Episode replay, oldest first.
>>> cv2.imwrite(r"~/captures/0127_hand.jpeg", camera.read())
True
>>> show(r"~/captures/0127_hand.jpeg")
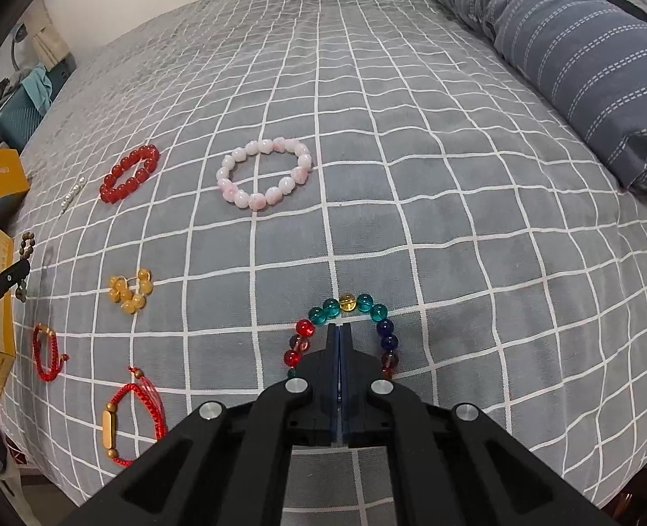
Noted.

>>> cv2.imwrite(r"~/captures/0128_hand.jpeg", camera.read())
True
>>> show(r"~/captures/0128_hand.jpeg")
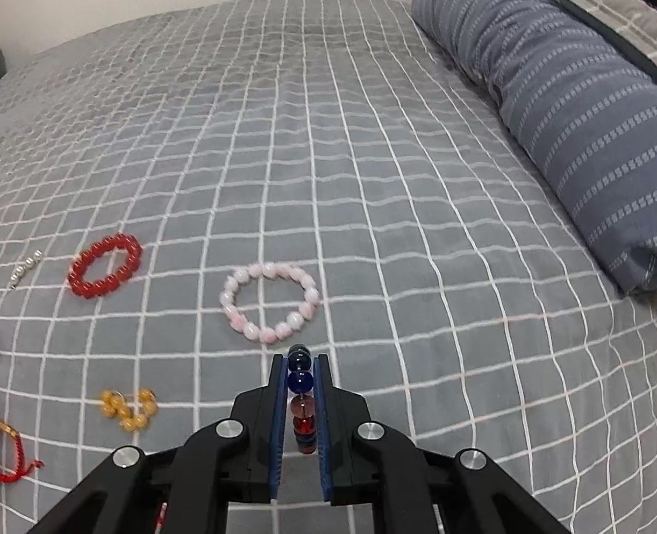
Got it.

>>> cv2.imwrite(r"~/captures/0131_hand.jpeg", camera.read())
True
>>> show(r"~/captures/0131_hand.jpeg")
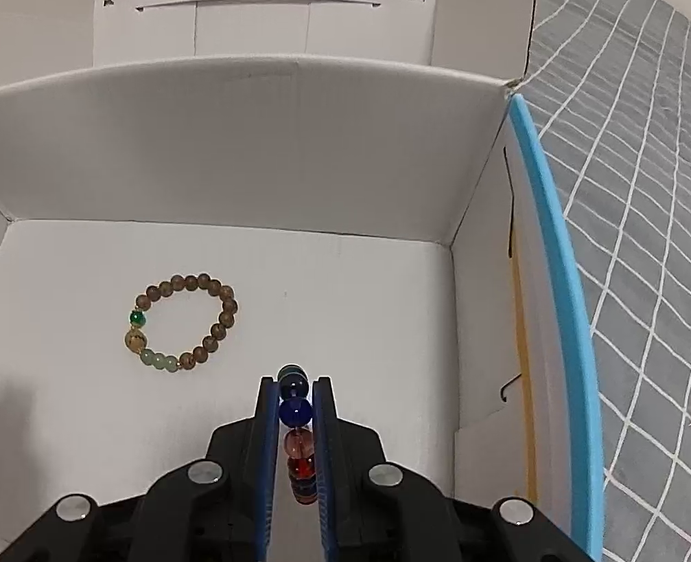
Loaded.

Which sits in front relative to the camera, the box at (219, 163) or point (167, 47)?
The box at (219, 163).
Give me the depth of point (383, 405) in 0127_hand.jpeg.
About 7.0 centimeters.
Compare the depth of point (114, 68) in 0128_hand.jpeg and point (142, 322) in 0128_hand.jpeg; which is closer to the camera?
Point (142, 322) in 0128_hand.jpeg.
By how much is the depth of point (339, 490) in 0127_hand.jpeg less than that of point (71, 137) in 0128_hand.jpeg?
30.6 centimeters.
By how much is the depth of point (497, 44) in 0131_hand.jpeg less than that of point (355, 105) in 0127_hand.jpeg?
4.6 centimeters.
